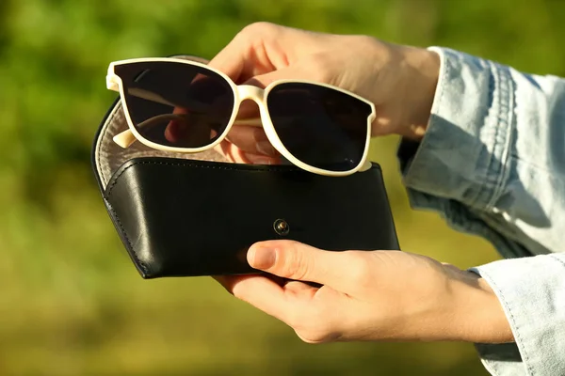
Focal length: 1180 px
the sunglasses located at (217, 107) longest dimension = 14.4cm
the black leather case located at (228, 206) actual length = 15.2cm
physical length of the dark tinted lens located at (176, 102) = 6.6cm
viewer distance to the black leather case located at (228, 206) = 61.5cm
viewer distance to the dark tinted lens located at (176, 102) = 62.9cm
